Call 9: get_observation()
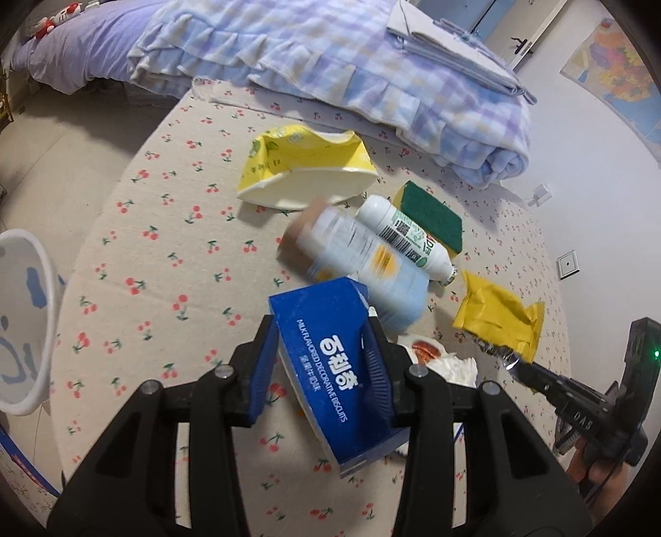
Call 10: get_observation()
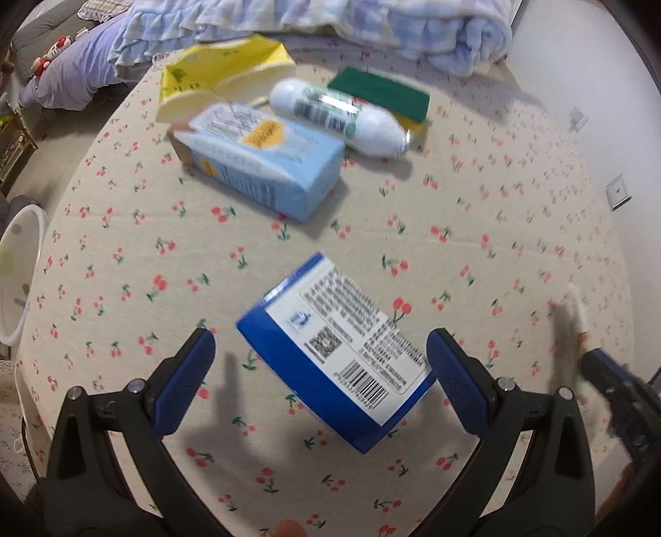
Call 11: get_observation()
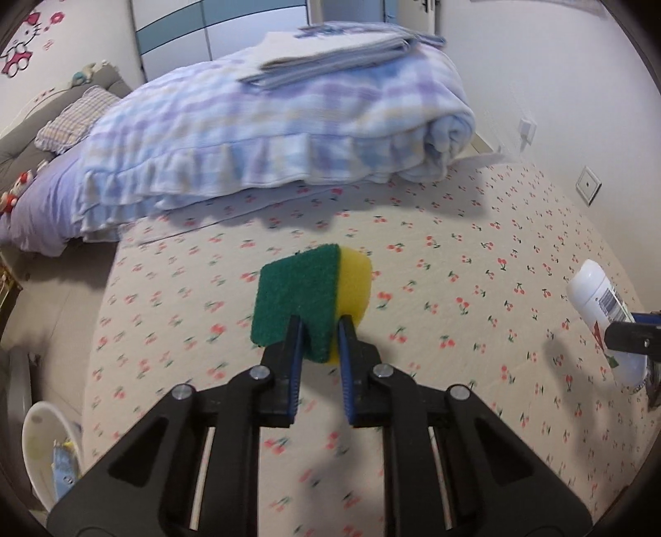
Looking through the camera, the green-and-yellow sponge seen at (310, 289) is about 13 cm away.
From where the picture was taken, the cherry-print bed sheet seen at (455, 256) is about 24 cm away.
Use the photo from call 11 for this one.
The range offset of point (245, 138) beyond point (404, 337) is 5 cm.
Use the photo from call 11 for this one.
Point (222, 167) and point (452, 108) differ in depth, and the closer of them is point (452, 108).
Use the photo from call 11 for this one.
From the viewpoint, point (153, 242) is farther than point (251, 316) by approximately 7 cm.
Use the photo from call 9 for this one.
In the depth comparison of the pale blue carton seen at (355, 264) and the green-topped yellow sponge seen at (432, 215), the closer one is the pale blue carton.
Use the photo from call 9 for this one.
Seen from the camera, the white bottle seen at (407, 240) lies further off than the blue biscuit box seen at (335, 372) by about 12 cm.
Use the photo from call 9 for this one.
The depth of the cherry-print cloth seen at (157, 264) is 16 cm.
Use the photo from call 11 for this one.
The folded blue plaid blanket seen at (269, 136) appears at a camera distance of 25 cm.
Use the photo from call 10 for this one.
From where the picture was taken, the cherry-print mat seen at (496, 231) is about 17 cm away.
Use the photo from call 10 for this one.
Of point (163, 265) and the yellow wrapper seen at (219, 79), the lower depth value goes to point (163, 265).
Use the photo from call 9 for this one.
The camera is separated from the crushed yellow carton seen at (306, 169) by 22 cm.
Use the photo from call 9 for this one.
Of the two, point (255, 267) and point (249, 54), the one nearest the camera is point (255, 267).
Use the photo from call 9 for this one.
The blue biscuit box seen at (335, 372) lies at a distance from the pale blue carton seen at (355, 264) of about 9 cm.
